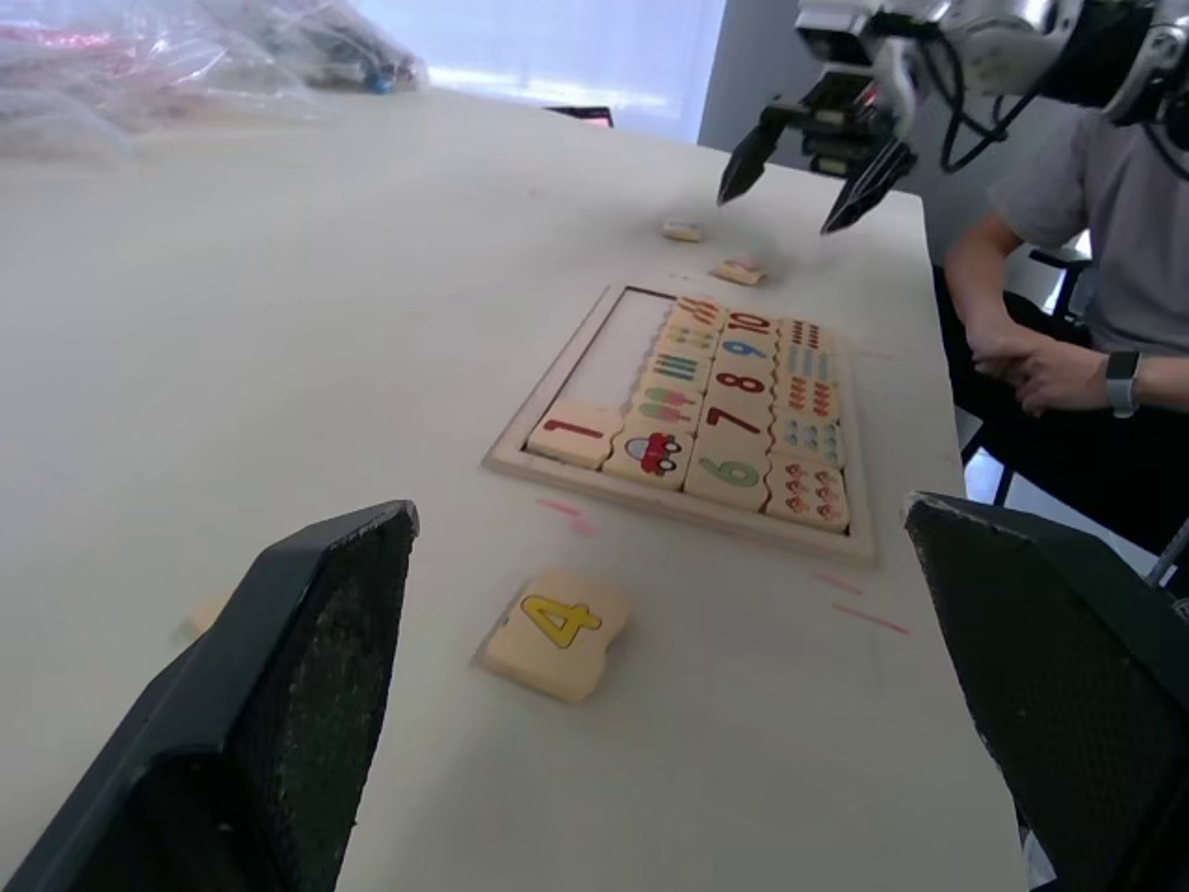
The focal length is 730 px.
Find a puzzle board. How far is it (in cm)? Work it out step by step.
Pixel: (695, 409)
Edges: (550, 369), (860, 451)
Size in pixels = sqrt((860 - 550)^2 + (451 - 369)^2) = 321 px
Real size: about 12.9 cm
Depth = focal length * real size / size in pixels = 730 * 12.9 / 321 = 29.3 cm
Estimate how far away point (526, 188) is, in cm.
54.7
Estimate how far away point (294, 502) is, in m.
0.211
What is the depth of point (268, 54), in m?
0.704
